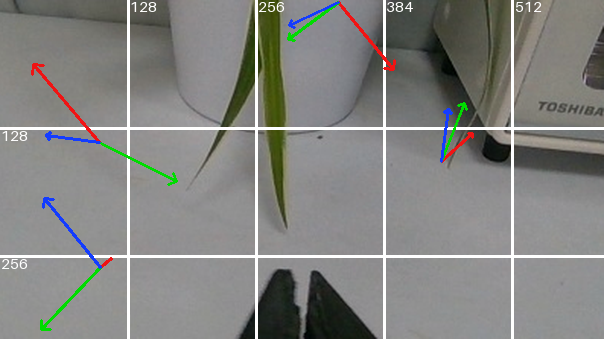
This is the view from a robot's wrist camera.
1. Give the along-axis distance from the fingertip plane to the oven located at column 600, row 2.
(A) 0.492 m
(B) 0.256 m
B
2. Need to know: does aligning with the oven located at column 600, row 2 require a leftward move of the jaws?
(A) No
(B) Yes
A
